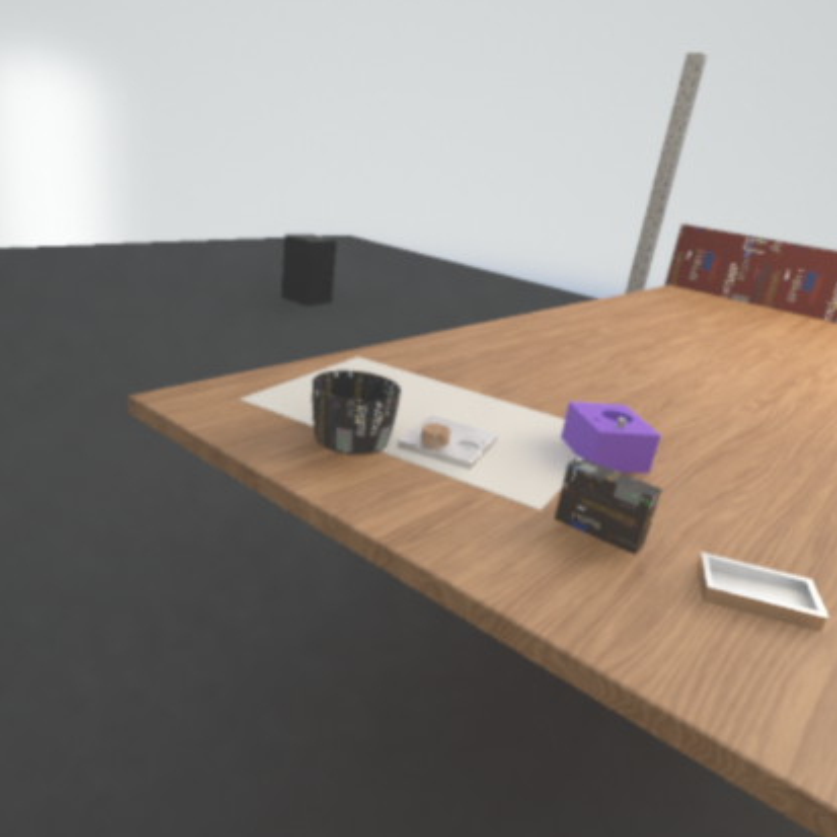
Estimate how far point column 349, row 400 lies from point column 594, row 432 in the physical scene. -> approx. 0.314 m
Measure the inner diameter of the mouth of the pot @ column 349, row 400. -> approx. 0.107 m
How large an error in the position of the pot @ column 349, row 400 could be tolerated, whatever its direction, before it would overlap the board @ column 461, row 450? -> approx. 0.011 m
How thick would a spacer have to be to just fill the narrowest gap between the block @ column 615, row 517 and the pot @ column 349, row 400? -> approx. 0.221 m
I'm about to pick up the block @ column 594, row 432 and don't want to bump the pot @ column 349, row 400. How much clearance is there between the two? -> approx. 0.245 m
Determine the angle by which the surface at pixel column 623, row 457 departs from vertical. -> approx. 0 degrees
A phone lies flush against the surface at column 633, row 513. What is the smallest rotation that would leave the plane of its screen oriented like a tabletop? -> approx. 89 degrees
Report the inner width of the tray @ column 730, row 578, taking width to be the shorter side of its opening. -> approx. 0.053 m
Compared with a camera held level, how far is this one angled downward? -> approx. 22 degrees
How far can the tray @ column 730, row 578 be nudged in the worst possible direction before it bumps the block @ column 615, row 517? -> approx. 0.054 m
